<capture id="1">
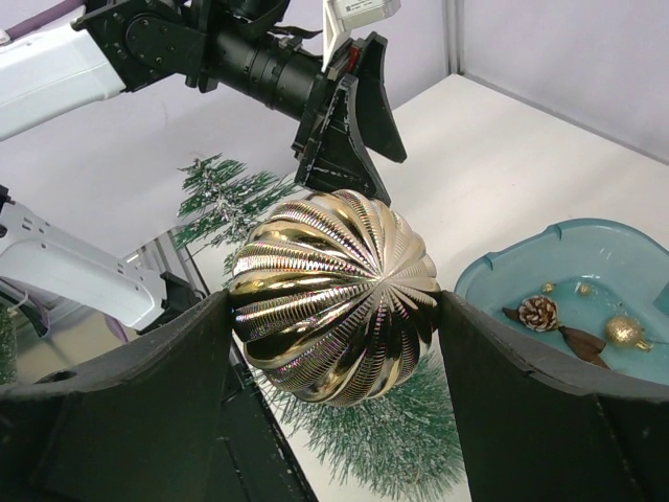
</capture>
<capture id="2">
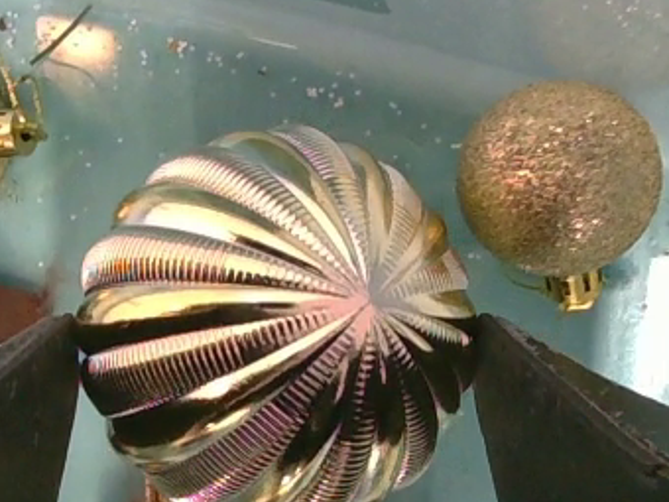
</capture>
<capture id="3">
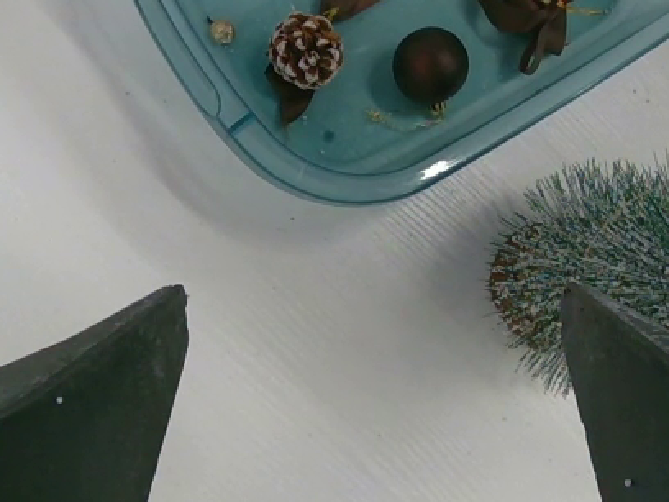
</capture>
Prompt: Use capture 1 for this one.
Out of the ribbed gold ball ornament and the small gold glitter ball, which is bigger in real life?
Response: The ribbed gold ball ornament

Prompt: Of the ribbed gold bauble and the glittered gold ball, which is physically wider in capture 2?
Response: The ribbed gold bauble

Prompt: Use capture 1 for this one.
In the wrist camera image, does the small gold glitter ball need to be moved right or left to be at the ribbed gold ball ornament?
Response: Left

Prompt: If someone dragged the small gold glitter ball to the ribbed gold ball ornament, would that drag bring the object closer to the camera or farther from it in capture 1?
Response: Closer

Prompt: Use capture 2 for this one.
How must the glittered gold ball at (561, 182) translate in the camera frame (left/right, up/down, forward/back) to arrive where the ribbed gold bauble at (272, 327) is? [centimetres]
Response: 5.1 cm to the left, 2.4 cm down and 1.7 cm back

